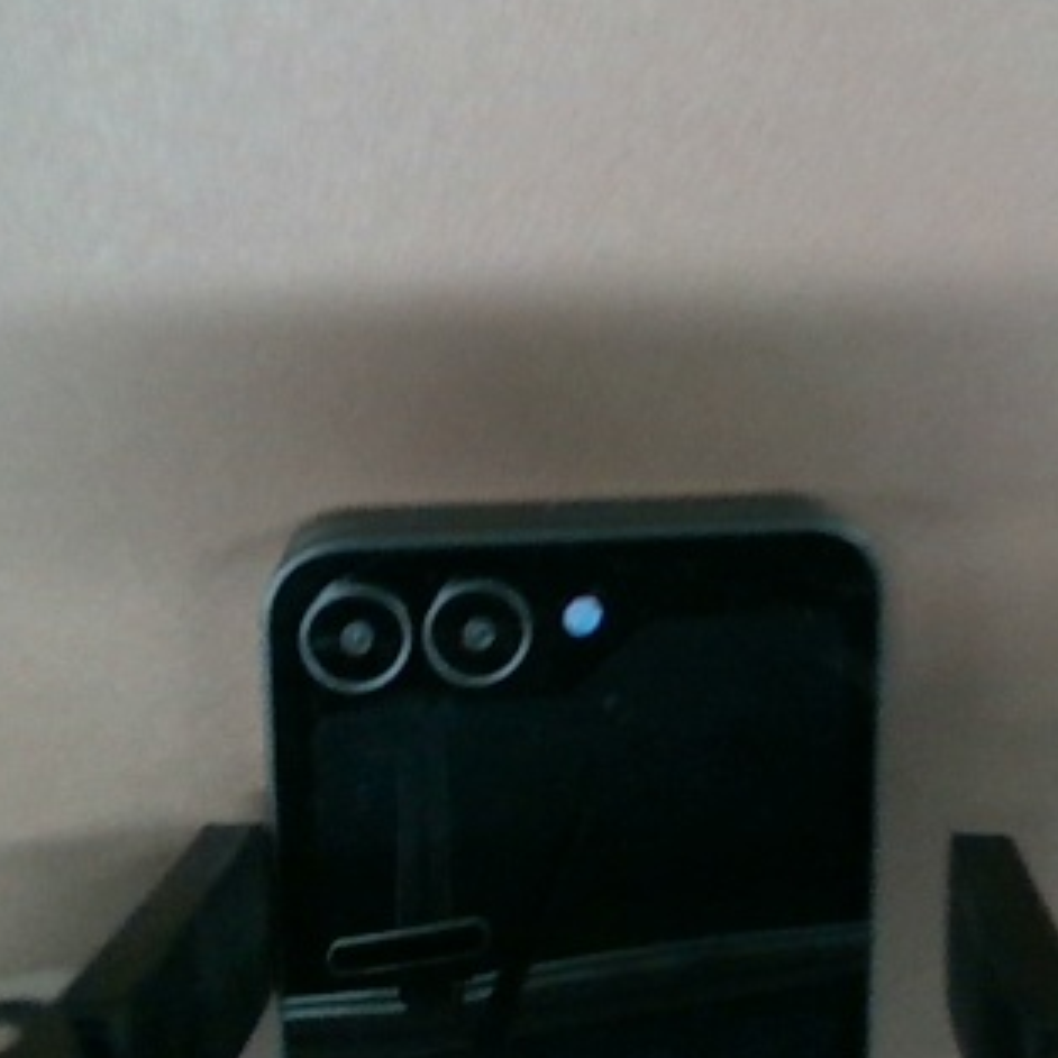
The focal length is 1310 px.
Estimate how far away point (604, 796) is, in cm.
14.8
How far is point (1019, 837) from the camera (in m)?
0.175
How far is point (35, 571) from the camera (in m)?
0.148
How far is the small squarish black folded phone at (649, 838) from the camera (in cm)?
15.1
